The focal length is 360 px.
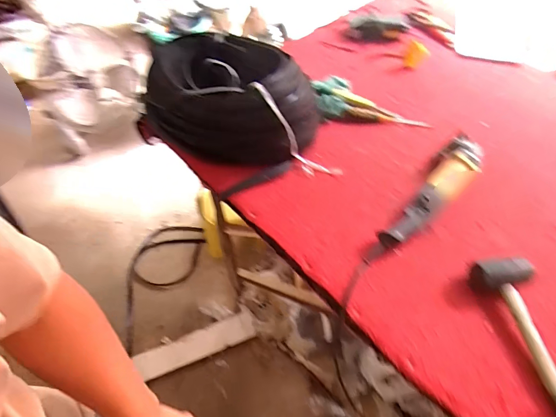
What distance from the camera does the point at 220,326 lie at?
1.447 m

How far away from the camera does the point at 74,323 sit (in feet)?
1.319

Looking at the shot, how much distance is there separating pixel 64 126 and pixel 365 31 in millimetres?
1643

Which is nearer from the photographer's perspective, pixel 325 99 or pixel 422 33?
pixel 325 99

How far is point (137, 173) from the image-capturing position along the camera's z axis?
1.922 metres

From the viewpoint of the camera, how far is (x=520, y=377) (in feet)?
1.909

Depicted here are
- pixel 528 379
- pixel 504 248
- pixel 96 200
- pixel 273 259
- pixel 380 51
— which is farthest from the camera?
pixel 96 200

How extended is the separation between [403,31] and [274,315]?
1116 millimetres

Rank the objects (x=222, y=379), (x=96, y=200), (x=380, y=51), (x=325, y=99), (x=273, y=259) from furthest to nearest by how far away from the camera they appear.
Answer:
(x=96, y=200)
(x=273, y=259)
(x=222, y=379)
(x=380, y=51)
(x=325, y=99)

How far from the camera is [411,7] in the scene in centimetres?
124.5

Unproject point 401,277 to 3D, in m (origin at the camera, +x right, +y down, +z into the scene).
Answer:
(0.237, 0.133, 0.681)

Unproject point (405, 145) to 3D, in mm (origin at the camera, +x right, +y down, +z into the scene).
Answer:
(320, -157, 894)

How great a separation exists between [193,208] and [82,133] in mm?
800

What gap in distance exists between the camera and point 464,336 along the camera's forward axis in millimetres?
614

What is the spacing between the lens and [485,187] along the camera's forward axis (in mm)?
777

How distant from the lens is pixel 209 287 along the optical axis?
5.154 ft

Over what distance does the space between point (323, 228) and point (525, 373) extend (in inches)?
16.55

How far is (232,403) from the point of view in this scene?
1320mm

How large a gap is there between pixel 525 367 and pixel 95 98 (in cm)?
227.8

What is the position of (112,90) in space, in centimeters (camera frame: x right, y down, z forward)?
(-94.9, -67.6, 205.1)

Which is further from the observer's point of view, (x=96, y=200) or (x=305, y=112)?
(x=96, y=200)

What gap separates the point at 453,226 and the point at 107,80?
1.983 m

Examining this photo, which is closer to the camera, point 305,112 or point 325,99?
point 305,112
